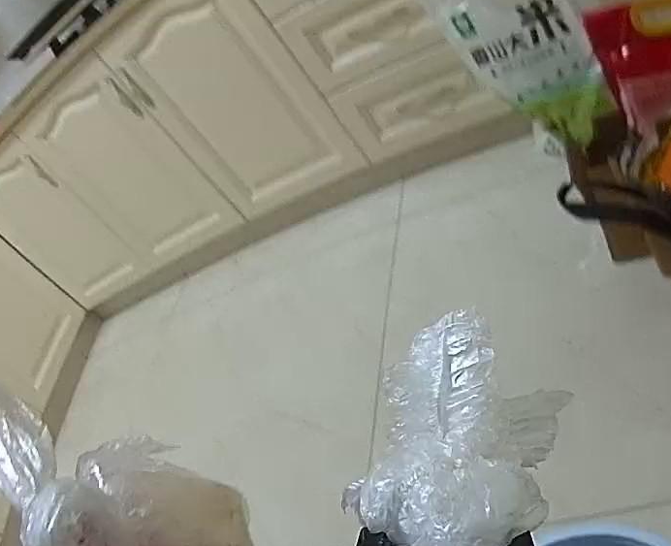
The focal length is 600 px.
Input: what is distance between the surface at <457, 33> and the surface at <381, 21>
Output: Around 0.18 m
Input: what depth is the surface at <381, 21> at
Output: Around 1.20 m
Input: Is the surface at <457, 33> out past 1.9 m from the camera? Answer yes or no.
Output: No
Input: Of the two, the surface at <177, 311> and the surface at <640, 57>, which one is farther back?
Output: The surface at <177, 311>
Input: please estimate depth for the surface at <219, 319>
Output: Around 1.55 m
